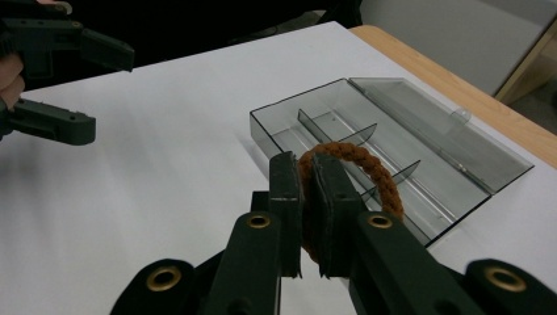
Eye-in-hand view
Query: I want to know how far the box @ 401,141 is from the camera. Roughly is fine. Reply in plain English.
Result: 0.28 m.
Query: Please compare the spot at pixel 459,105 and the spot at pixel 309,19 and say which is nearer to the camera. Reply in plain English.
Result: The spot at pixel 459,105 sits closer.
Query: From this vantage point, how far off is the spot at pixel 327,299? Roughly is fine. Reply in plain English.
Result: Depth: 0.21 m.
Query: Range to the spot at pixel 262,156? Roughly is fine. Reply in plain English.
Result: Around 0.30 m.
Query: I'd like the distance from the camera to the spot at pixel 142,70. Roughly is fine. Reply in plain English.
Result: About 0.39 m from the camera.
